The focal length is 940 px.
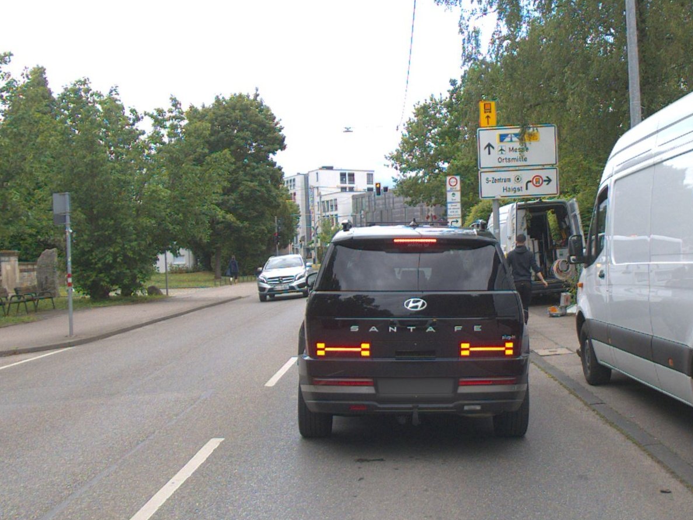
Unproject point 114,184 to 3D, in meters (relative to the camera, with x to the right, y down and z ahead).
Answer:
(-7.98, -2.49, 33.19)

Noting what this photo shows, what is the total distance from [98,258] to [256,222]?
27.8 metres

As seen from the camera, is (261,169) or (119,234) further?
(261,169)

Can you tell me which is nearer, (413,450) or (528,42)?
(413,450)

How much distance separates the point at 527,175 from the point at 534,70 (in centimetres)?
250

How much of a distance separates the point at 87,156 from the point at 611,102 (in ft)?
61.7

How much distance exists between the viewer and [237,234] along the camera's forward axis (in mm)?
59929

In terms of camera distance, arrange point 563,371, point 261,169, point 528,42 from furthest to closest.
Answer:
1. point 261,169
2. point 528,42
3. point 563,371

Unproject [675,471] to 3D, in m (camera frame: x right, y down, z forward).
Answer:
(2.31, 1.42, 6.50)

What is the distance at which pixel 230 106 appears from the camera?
60960 mm

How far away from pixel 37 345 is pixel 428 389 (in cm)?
1401

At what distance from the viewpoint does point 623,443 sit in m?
7.50

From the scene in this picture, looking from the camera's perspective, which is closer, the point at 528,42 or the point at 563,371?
the point at 563,371

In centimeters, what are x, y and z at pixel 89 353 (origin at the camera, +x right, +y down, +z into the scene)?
(-467, 162, 1765)

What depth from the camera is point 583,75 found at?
2164 cm

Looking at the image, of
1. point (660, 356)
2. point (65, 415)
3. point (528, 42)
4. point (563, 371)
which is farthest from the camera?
point (528, 42)

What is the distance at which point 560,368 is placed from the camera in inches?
473

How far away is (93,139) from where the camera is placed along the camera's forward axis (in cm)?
3274

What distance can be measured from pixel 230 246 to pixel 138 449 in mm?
53461

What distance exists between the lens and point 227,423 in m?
8.56

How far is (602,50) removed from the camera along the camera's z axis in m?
22.8

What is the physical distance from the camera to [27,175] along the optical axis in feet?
77.6

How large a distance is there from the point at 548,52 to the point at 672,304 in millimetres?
14845
